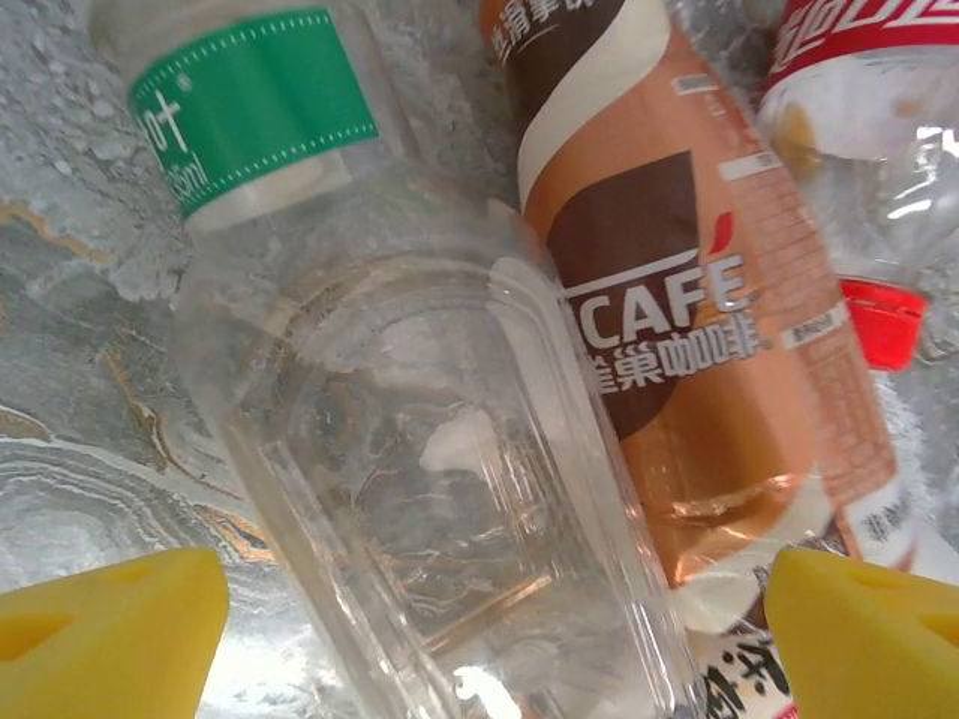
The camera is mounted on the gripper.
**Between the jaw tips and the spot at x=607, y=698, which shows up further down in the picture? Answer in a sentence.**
In the picture, the spot at x=607, y=698 appears further down.

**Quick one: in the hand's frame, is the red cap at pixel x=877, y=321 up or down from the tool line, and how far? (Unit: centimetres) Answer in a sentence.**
The up/down move of the end effector in its own frame that lines it up with the red cap at pixel x=877, y=321 is 2.3cm up.

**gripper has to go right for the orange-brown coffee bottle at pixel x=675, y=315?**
yes

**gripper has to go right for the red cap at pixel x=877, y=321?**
yes

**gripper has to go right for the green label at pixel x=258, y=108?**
no

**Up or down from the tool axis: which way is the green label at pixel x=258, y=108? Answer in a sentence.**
In gripper coordinates, the vertical direction toward the green label at pixel x=258, y=108 is up.

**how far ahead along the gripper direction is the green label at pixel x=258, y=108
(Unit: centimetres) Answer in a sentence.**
Moving straight along its axis, the tool tip reaches the level of the green label at pixel x=258, y=108 after 1.5cm.

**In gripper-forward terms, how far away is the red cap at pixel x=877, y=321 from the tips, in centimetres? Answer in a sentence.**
The remaining forward travel before the fingers are even with the red cap at pixel x=877, y=321 is 5.3cm.

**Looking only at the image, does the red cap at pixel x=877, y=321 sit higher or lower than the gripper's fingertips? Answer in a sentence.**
In the image, the red cap at pixel x=877, y=321 appears higher than the gripper's fingertips.

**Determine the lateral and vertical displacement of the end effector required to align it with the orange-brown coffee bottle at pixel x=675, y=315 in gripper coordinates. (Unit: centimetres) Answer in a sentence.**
In the gripper frame, pointing the fingers straight at the orange-brown coffee bottle at pixel x=675, y=315 calls for a shift of 3.1cm right and 3.5cm up.

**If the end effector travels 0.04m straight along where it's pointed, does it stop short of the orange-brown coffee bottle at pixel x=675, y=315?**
no

